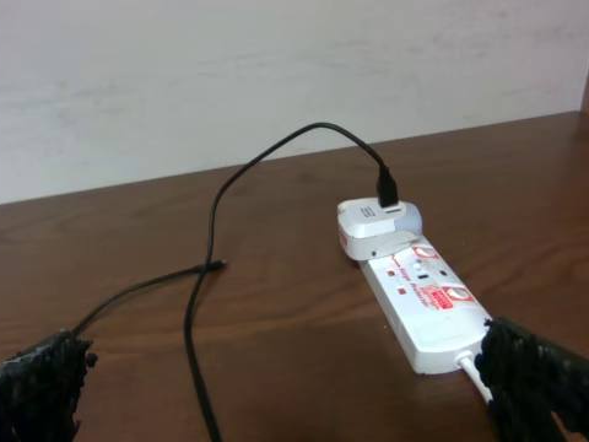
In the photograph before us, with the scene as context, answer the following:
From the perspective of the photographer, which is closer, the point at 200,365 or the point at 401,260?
the point at 200,365

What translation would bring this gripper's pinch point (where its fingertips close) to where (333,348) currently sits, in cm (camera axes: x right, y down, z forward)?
(3.4, 6.1, 20.7)

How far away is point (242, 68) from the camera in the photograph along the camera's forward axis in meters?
0.533

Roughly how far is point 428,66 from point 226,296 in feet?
1.445

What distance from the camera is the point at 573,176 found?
0.483 metres

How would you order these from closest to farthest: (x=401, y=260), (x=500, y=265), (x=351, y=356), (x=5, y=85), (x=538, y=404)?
(x=538, y=404), (x=351, y=356), (x=401, y=260), (x=500, y=265), (x=5, y=85)

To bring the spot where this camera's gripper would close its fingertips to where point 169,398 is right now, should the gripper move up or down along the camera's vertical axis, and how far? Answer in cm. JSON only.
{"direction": "down", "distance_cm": 9.1}

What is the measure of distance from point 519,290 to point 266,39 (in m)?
0.413

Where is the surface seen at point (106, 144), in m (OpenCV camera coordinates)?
(-0.270, -0.110, 0.554)

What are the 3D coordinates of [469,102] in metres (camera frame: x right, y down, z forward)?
(0.264, -0.180, 0.615)

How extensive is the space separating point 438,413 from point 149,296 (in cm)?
26.2

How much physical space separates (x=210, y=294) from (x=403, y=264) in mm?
174

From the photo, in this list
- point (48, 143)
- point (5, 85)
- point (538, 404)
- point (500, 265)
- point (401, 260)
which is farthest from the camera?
point (48, 143)

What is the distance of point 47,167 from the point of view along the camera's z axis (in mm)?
557

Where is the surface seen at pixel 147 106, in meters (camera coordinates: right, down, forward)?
(-0.203, -0.158, 0.537)

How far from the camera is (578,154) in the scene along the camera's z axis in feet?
1.737

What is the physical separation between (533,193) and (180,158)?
1.503 ft

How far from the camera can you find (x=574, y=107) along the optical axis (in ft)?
2.130

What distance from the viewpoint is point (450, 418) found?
0.249 metres

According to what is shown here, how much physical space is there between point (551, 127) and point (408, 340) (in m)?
0.501

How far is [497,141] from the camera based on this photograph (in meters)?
0.585

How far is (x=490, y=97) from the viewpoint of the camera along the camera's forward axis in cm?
61.7

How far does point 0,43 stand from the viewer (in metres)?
0.470

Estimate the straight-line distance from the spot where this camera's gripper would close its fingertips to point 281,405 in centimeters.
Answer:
19.2

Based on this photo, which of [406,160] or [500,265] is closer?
[500,265]

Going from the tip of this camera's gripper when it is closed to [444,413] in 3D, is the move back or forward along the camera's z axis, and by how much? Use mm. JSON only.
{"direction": "forward", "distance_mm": 156}

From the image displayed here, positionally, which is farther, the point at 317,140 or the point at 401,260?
the point at 317,140
